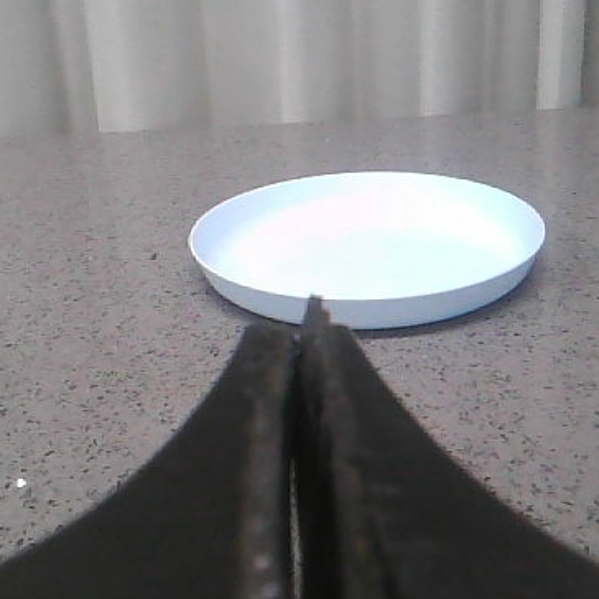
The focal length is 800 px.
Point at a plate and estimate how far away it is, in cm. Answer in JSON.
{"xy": [395, 247], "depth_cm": 44.7}
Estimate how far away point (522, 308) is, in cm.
37.2
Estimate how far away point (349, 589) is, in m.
0.069
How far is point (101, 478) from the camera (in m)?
0.272
